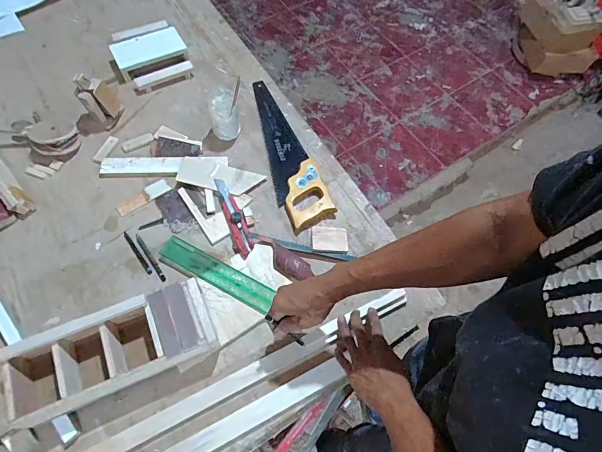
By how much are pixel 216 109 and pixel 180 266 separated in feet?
1.11

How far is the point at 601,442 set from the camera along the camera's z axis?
21.1 centimetres

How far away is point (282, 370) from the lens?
0.61 metres

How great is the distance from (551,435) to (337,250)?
48.3 cm

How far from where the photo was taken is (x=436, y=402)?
1.396 feet

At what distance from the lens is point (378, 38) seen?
6.244ft

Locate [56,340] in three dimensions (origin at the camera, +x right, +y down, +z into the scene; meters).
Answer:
(-0.364, 0.171, 0.536)

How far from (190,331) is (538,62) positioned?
1.95m

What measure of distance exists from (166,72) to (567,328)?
3.046 ft

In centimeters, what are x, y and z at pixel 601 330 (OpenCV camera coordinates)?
(19.8, 6.9, 23.8)

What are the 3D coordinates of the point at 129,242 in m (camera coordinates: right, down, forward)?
(-0.332, 0.033, 0.699)

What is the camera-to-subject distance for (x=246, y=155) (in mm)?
803

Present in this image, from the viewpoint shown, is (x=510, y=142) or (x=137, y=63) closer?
(x=137, y=63)

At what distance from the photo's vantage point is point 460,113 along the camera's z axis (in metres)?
1.67

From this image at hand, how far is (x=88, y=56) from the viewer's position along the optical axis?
92.5 cm

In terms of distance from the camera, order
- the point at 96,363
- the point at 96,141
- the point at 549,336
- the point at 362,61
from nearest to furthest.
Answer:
the point at 549,336 < the point at 96,363 < the point at 96,141 < the point at 362,61

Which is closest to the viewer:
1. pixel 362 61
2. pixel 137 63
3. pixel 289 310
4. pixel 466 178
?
pixel 289 310

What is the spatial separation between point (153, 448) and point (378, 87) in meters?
1.67

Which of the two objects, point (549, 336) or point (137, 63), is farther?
point (137, 63)

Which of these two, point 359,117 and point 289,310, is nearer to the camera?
point 289,310

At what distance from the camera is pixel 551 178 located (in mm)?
325

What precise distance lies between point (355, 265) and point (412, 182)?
1114 millimetres

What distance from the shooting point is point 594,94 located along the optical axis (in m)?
1.81
